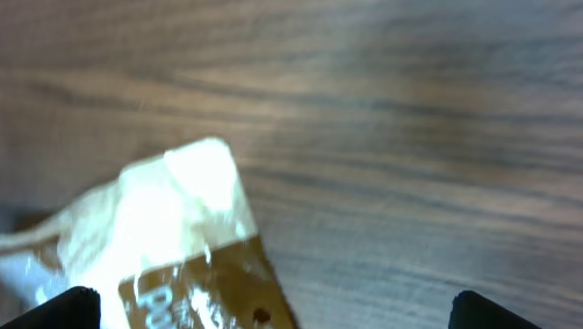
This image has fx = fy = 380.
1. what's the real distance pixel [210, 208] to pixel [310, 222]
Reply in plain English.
Going straight from pixel [210, 208] to pixel [310, 222] covers 1.7 in.
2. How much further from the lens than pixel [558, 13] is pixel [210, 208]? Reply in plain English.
The depth of pixel [210, 208] minus the depth of pixel [558, 13] comes out to 1.9 in.
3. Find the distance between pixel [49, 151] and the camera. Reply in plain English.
Pixel [49, 151] appears at a camera distance of 7.3 in.
